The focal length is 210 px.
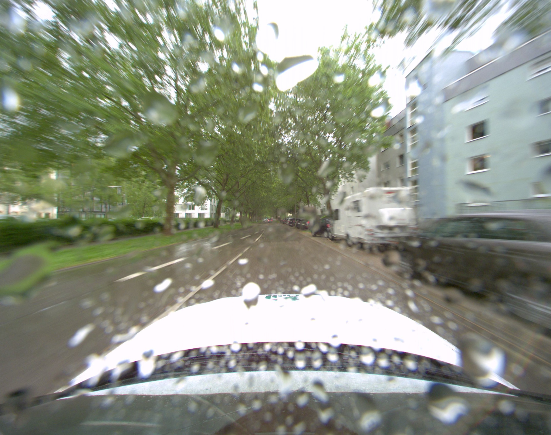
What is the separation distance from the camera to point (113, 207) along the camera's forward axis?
37647 millimetres

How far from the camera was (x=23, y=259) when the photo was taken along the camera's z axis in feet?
26.0

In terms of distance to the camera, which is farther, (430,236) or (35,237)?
(35,237)

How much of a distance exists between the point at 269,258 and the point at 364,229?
4207 millimetres

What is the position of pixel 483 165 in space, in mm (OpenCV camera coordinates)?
(17152, -4183, 17361)

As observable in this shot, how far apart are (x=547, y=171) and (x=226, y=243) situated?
72.0 ft

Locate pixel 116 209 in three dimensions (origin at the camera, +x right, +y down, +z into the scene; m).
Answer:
(-30.08, -1.30, 37.99)

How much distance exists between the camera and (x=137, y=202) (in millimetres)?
44276

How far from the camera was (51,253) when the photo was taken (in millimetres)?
9247

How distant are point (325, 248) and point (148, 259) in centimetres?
811

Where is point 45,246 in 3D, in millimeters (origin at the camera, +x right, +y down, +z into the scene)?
(-13565, 1746, 11956)

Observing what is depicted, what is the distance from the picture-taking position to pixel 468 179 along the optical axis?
1787cm

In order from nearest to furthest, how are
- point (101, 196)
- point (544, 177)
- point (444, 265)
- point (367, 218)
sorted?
point (444, 265) < point (367, 218) < point (544, 177) < point (101, 196)

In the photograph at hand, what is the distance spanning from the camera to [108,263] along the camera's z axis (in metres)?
9.39

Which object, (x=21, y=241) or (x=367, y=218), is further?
(x=21, y=241)

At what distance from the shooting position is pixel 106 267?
9438 mm

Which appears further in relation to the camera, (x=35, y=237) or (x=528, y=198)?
(x=528, y=198)

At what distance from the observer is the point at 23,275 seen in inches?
244

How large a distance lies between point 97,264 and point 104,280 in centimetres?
380

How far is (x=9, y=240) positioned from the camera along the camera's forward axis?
1036 centimetres

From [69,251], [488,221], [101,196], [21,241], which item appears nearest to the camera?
[488,221]

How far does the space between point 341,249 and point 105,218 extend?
64.4ft

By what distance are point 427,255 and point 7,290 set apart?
440 inches
